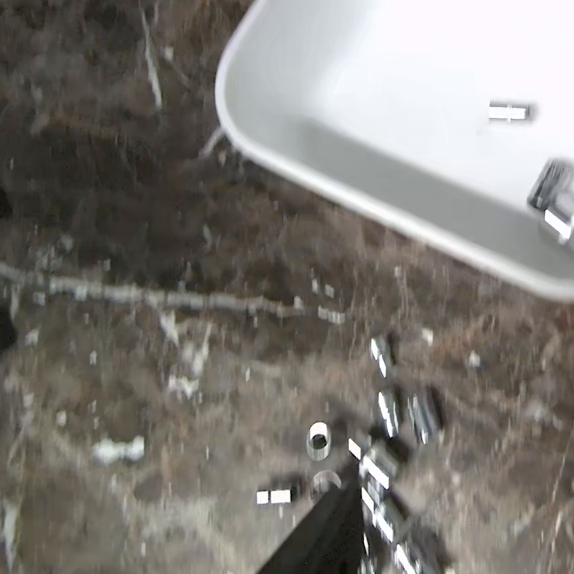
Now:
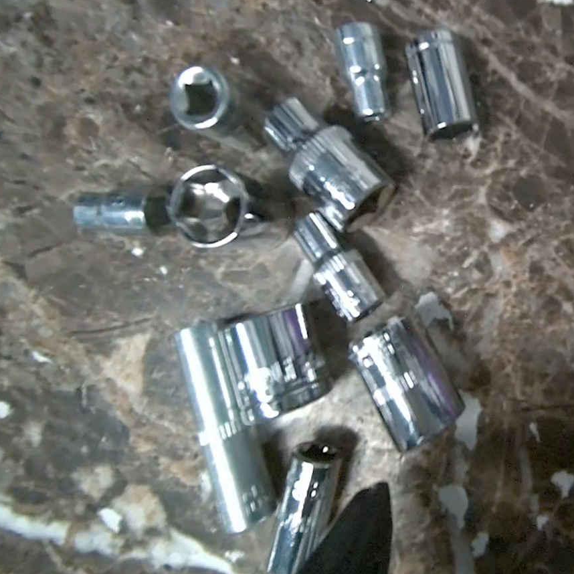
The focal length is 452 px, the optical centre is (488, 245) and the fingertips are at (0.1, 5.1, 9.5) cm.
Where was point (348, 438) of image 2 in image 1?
out of view
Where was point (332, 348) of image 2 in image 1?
[381, 553]
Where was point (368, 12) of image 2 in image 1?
[388, 378]
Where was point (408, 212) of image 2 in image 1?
[412, 474]
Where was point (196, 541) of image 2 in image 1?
out of view
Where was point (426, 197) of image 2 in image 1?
[421, 464]
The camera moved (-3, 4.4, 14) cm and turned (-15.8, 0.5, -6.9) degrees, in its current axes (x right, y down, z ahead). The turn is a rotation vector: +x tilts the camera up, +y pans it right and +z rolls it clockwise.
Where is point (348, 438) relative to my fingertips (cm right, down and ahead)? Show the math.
Match in image 1: out of view, so can't triangulate
Depth ≈ 11.1 cm
Right of the camera ≈ -3.5 cm
Down from the camera ≈ 4.4 cm
From the fingertips = (right, down, depth) - fingertips = (-3.5, 4.4, 11.1) - (0.1, 5.1, 9.5) = (-3.6, -0.7, 1.6) cm
If I closed now, would that point be between the fingertips? no
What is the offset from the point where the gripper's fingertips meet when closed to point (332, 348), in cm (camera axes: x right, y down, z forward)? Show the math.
Match in image 1: (381, 553)
Lens distortion: small, but non-square pixels can throw off triangulation
Depth ≈ 11.2 cm
Right of the camera ≈ -3.9 cm
Down from the camera ≈ 2.4 cm
From the fingertips = (right, down, depth) - fingertips = (-3.9, 2.4, 11.2) - (0.1, 5.1, 9.5) = (-4.0, -2.7, 1.7) cm
If I closed now, would that point be between the fingertips? no
